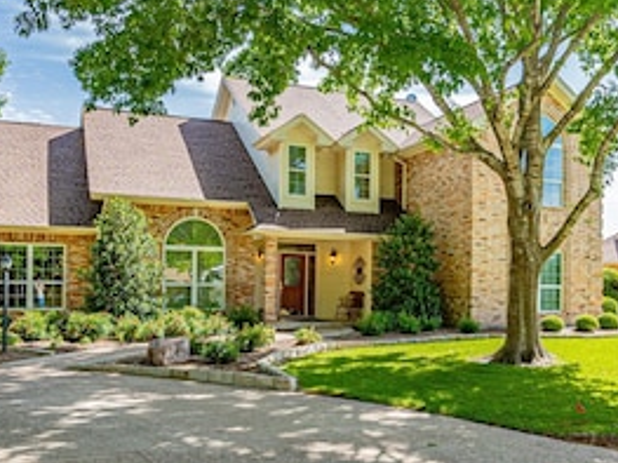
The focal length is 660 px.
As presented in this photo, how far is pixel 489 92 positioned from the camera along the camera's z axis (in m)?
12.5

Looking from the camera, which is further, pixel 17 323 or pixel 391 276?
pixel 391 276

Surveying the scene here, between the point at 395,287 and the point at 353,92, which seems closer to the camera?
the point at 353,92

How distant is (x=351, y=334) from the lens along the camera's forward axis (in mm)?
17439

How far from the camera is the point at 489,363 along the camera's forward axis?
40.5ft

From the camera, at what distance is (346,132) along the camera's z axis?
21.3 metres

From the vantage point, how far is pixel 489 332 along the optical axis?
59.6 feet

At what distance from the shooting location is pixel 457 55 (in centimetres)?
1017

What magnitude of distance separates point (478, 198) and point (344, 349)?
6.70 m

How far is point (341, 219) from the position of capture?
20117mm

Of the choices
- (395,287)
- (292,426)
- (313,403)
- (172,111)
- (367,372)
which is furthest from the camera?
(172,111)

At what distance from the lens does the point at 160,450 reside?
21.3 feet

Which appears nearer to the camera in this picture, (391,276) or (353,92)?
(353,92)

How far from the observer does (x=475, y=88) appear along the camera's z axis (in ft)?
40.5

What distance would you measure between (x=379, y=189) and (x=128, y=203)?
25.5ft

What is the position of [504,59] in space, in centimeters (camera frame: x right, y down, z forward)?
(372, -320, 1236)

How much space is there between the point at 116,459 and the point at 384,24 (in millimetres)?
7555

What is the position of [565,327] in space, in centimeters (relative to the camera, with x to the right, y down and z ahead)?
(795, 298, 1943)

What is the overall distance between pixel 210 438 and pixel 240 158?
16.3m

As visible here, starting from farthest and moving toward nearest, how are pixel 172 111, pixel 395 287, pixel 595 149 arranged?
pixel 172 111, pixel 395 287, pixel 595 149

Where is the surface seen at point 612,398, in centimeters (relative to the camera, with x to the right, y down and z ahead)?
(436, 239, 887)

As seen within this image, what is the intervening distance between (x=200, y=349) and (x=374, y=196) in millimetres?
10059

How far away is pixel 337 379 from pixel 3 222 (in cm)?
1224
